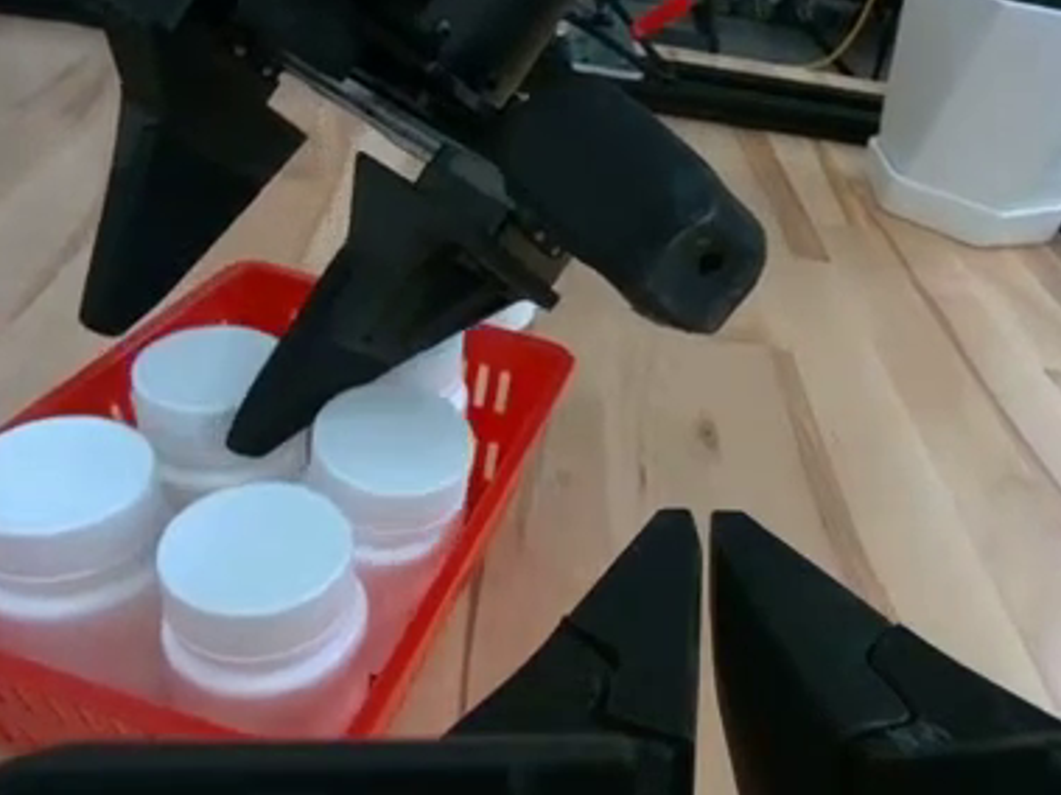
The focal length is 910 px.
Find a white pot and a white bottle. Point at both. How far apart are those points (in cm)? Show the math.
White pot: pixel (1012, 71), depth: about 49.6 cm
White bottle: pixel (264, 603), depth: about 16.6 cm
Difference in the image plane: about 34.9 cm
Depth difference = 49.6 - 16.6 = 33.0 cm
Distance = sqrt(difference in the image plane^2 + depth difference^2) = sqrt(34.9^2 + 33.0^2) = 48.0 cm
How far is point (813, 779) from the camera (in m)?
0.069
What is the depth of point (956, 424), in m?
0.393
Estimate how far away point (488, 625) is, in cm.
26.1
